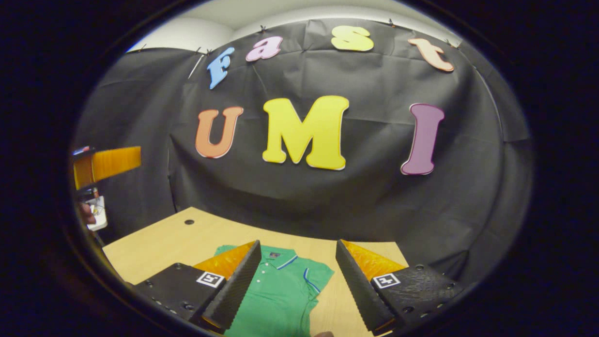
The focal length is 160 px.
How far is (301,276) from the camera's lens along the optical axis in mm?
369

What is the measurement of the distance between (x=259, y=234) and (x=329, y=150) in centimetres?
48.9

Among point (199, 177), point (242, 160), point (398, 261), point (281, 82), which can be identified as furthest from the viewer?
point (199, 177)

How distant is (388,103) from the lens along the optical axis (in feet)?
1.458

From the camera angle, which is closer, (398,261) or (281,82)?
(398,261)

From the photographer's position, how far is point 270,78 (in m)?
0.575

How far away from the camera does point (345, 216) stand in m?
0.580

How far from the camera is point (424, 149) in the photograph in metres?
0.420

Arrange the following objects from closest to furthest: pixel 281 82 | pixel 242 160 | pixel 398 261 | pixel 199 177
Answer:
pixel 398 261 → pixel 281 82 → pixel 242 160 → pixel 199 177

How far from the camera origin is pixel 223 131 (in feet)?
2.264

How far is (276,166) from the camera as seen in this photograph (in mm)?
628

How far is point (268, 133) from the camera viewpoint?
616 mm

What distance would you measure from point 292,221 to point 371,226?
337mm

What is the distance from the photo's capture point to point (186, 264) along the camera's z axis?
32.7cm

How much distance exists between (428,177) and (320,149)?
421 mm

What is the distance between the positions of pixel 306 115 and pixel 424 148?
0.440 m

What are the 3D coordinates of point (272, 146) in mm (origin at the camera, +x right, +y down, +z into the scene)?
(-103, -101, 619)

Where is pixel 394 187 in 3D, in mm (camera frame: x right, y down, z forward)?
(344, 68, 496)

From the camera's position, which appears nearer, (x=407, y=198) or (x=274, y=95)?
(x=407, y=198)

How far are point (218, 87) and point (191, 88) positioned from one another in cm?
28.7

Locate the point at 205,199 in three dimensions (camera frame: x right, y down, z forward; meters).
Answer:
(-0.555, 0.192, 0.799)

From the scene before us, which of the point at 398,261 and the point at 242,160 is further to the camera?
the point at 242,160

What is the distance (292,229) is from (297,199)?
173 millimetres
